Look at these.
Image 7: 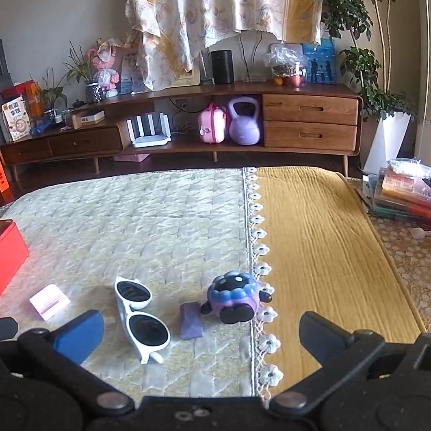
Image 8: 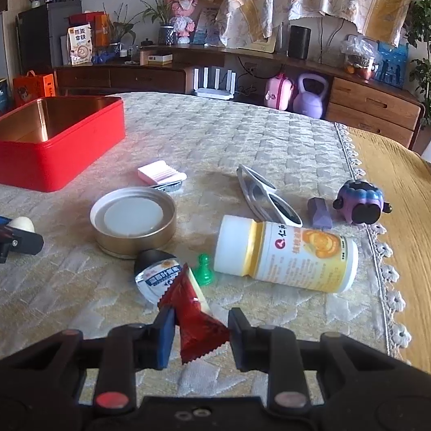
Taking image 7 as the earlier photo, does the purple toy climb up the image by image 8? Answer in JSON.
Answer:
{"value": "yes"}
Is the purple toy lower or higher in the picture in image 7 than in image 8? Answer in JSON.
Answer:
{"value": "lower"}
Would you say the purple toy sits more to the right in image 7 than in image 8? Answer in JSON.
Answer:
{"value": "no"}
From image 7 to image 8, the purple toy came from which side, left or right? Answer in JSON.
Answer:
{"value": "left"}
